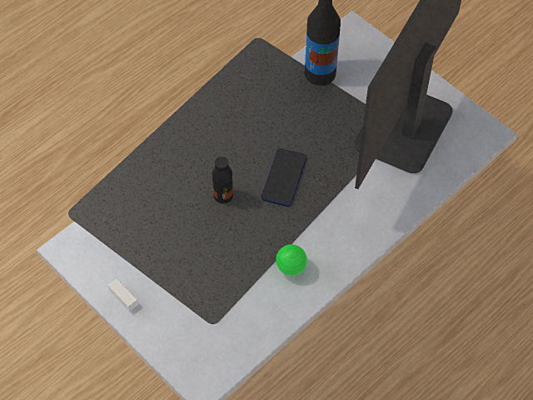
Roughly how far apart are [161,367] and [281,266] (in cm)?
32.7

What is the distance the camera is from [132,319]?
2.381 meters

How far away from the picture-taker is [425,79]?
2.468 metres

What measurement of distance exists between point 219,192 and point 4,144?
1192mm

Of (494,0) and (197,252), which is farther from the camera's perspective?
(494,0)

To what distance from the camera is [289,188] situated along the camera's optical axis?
254.5 centimetres

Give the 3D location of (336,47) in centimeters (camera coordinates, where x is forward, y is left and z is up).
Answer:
(262.2, -16.2, 35.2)

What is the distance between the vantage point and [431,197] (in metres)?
2.549

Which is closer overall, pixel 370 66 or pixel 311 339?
pixel 370 66

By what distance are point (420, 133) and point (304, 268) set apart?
45.9cm

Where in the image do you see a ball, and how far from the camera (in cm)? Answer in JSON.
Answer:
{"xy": [291, 260], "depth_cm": 238.8}

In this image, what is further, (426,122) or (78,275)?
(426,122)

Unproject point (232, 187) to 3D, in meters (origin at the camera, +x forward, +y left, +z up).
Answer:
(2.514, 0.074, 0.029)

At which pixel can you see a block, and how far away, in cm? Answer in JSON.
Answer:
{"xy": [122, 295], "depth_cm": 238.5}

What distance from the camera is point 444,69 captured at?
3622 millimetres

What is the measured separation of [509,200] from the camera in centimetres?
335.8

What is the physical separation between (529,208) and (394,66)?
1.264m

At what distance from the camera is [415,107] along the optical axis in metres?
2.522

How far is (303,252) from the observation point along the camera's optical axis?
2.406m
